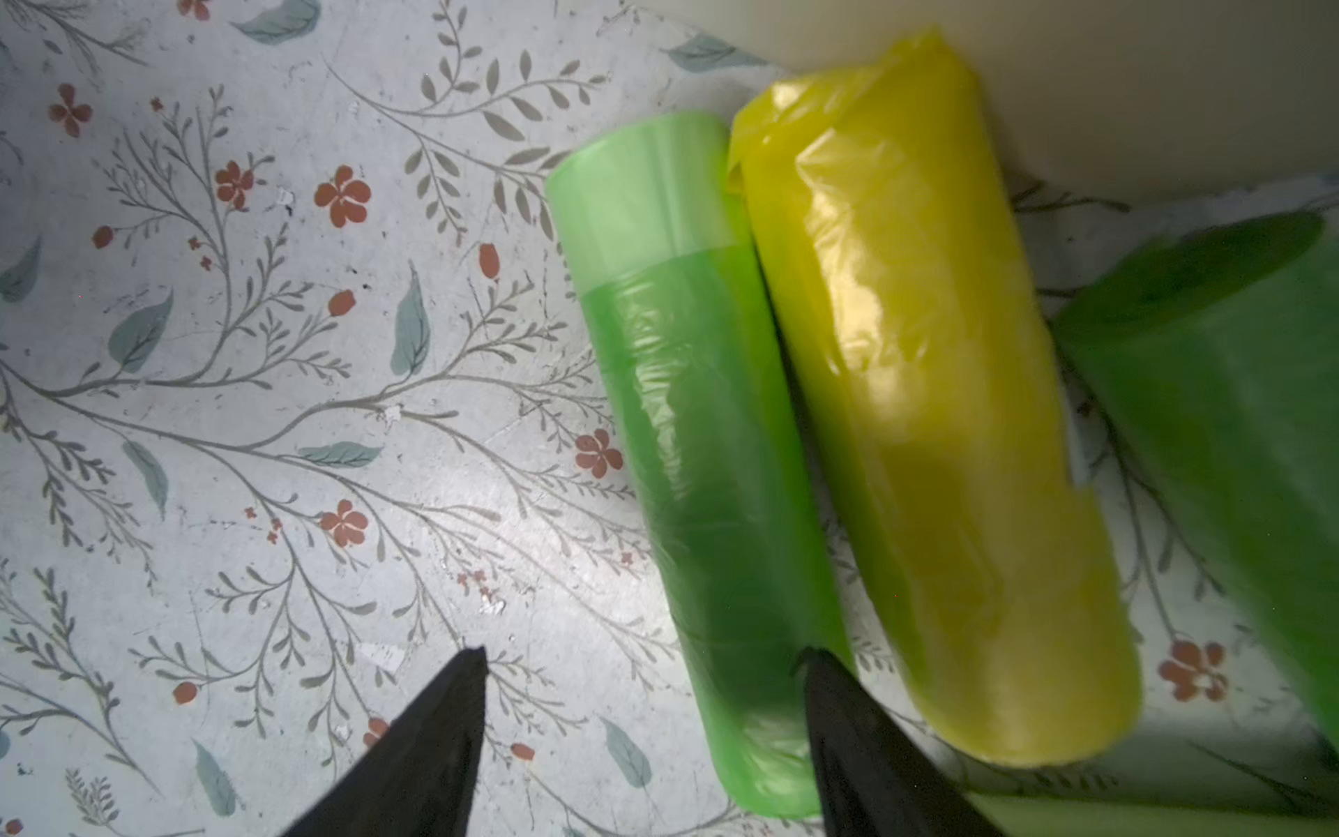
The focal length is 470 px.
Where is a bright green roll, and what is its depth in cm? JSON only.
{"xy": [653, 231], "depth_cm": 9.3}
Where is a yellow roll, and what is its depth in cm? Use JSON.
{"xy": [862, 164], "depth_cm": 8.2}
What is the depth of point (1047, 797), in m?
0.143
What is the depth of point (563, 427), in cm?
14.4
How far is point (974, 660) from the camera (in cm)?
9.7
